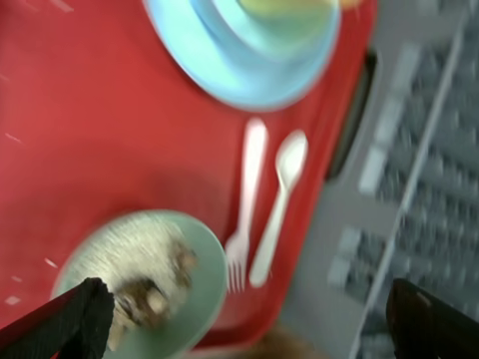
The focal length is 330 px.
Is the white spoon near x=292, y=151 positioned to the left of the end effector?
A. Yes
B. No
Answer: B
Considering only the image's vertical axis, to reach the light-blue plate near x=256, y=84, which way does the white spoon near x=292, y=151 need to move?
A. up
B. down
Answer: A
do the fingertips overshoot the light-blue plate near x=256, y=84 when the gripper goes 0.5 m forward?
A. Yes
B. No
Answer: A
